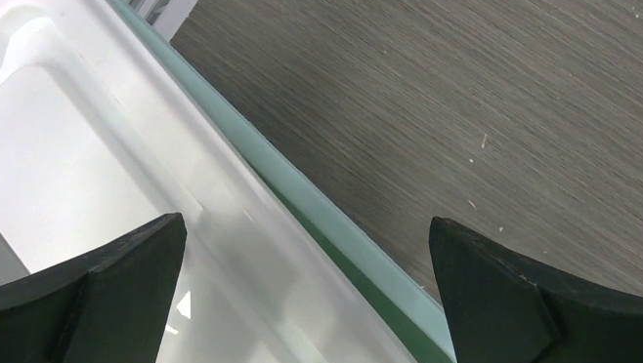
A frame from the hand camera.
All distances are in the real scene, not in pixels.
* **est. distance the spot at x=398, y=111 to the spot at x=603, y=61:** 0.157 meters.
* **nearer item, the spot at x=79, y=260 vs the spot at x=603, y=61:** The spot at x=79, y=260.
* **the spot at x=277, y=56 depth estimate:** 0.324 meters.
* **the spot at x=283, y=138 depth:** 0.324 meters.
